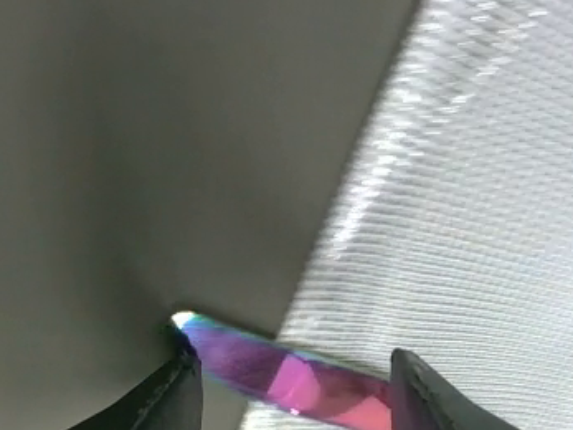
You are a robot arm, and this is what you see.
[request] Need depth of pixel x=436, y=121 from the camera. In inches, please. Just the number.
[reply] 6
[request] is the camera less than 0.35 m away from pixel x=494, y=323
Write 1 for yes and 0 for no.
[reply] 1
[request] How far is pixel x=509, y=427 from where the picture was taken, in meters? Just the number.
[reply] 0.10
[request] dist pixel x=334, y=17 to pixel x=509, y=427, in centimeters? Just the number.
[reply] 8
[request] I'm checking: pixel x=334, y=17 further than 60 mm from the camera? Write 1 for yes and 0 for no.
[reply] 1
